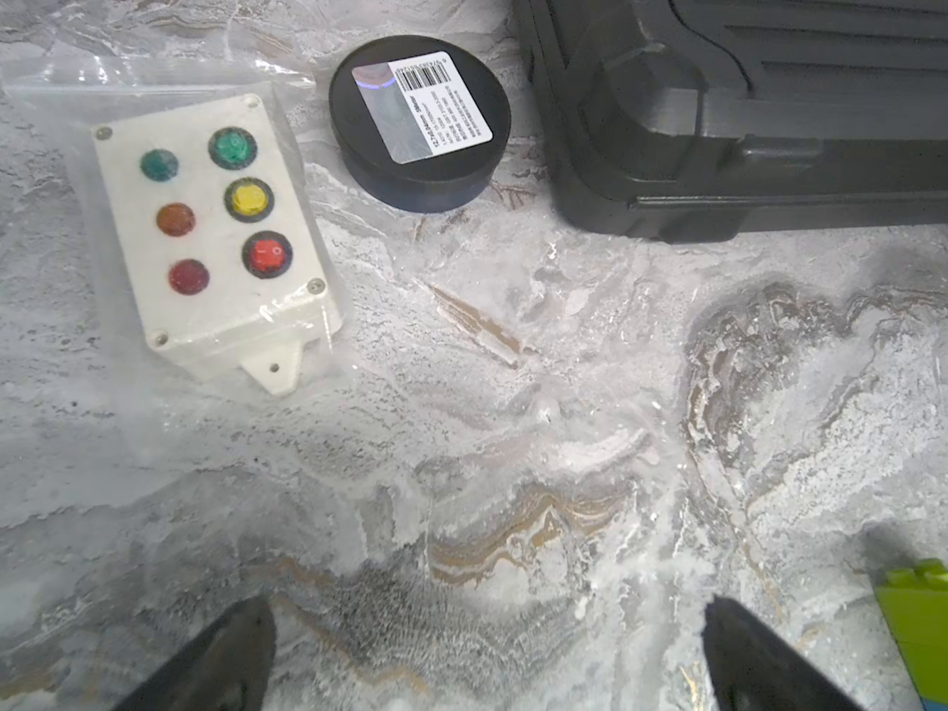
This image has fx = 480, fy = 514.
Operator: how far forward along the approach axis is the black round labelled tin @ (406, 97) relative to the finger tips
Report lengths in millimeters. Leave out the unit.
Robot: 183
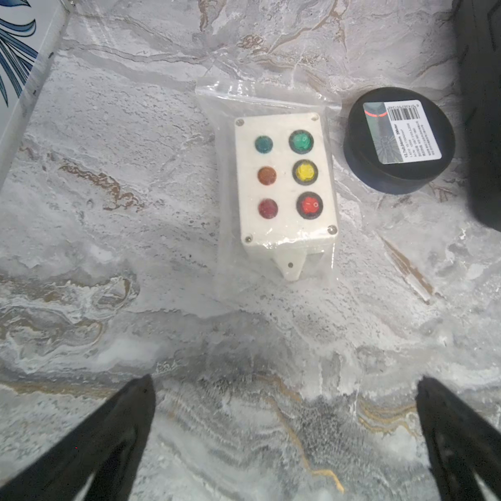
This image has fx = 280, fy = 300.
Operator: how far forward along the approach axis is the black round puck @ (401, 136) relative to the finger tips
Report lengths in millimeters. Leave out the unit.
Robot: 158
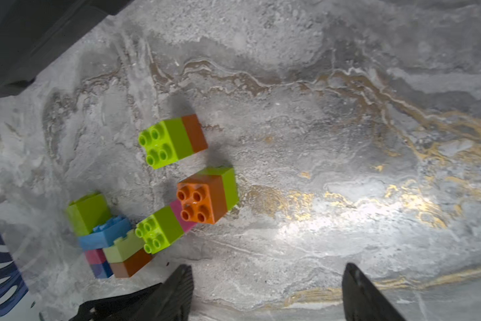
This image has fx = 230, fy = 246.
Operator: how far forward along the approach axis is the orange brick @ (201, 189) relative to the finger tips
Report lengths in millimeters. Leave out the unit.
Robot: 80
